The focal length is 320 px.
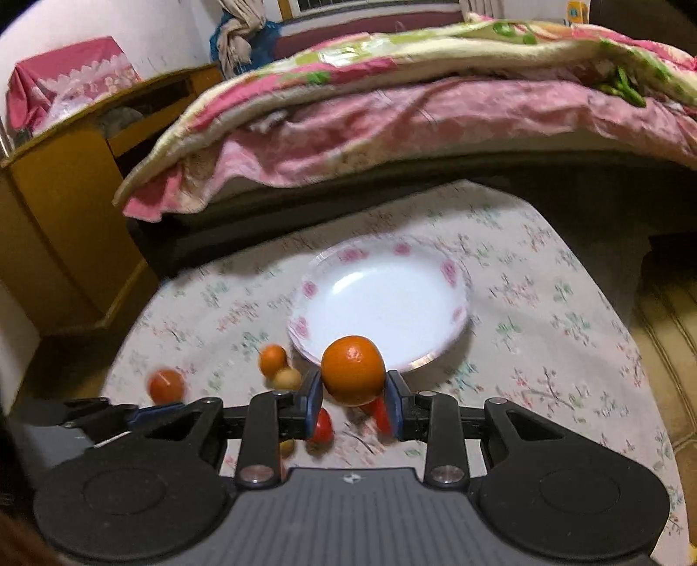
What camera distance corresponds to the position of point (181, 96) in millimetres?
1001

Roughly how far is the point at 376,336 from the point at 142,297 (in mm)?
823

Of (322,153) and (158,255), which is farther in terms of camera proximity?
(158,255)

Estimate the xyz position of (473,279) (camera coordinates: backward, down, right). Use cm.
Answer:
(-33.3, -2.5, 12.8)

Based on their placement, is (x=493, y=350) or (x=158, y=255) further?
(x=158, y=255)

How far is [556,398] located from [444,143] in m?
0.323

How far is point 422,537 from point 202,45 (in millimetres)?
2769

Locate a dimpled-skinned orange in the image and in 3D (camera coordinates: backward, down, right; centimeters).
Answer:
(354,368), at (-13.3, 2.7, 0.0)

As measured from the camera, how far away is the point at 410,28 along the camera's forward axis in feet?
5.519

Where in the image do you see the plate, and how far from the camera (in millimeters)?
(449, 269), 320 millimeters

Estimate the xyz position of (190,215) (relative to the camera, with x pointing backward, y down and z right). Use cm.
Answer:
(-45.2, -13.7, -25.7)

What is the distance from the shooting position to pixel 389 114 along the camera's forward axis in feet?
1.186

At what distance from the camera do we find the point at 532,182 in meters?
0.399

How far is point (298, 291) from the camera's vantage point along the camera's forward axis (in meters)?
0.339

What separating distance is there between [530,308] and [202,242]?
0.450m

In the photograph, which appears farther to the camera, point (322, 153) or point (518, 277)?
point (322, 153)

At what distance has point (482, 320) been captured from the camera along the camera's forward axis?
29.9cm

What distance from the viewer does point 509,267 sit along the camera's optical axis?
33.2cm

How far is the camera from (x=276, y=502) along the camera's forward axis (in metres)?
0.049
